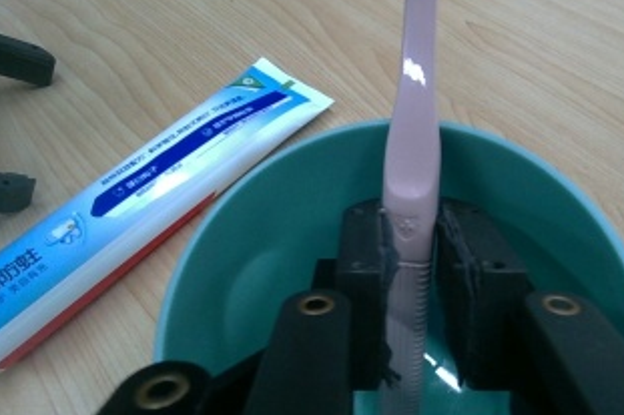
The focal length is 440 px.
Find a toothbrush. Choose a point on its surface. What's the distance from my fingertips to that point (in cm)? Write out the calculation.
Where the fingertips would meet: at (406, 235), depth ≈ 11.2 cm
Toothbrush: at (412, 147), depth ≈ 9.2 cm
Forward = object depth - fingertip depth = 9.2 - 11.2 = -2.0 cm
Right of the fingertips ≈ 0.0 cm
Down from the fingertips ≈ -2.0 cm
Distance = √(forward² + right² + down²) = √((-2.0)² + 0.0² + (-2.0)²) = 2.8 cm
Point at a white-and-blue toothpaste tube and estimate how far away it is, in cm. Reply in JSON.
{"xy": [49, 273], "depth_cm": 17.2}
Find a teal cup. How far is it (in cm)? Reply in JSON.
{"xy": [265, 235], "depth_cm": 10.8}
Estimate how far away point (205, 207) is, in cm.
21.4
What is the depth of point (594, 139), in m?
0.210
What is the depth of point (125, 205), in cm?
18.7
